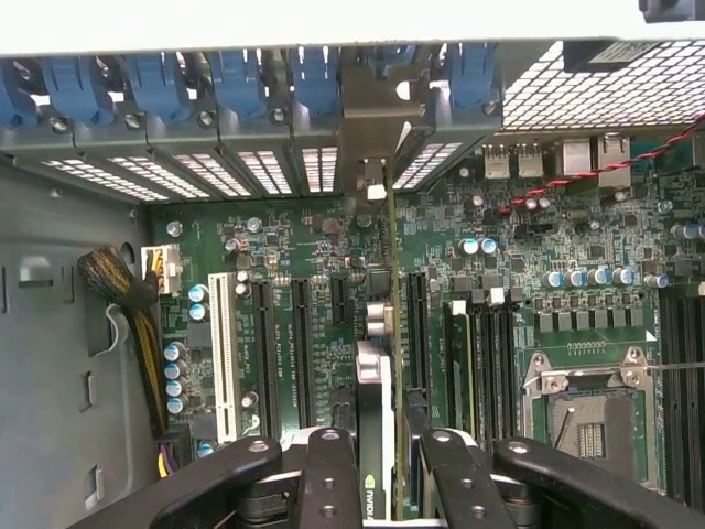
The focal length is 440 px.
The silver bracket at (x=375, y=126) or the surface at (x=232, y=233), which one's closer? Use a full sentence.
Out of the surface at (x=232, y=233) and the silver bracket at (x=375, y=126), closest to the camera is the silver bracket at (x=375, y=126).
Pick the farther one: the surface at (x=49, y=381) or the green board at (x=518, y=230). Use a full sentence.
Comparing the surface at (x=49, y=381) with the green board at (x=518, y=230), the object at greater depth is the green board at (x=518, y=230).
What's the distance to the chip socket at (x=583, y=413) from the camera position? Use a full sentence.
The estimated depth of the chip socket at (x=583, y=413) from the camera is 23.9 cm.
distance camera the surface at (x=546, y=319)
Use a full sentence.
Looking through the camera, the surface at (x=546, y=319) is about 23.5 cm away.
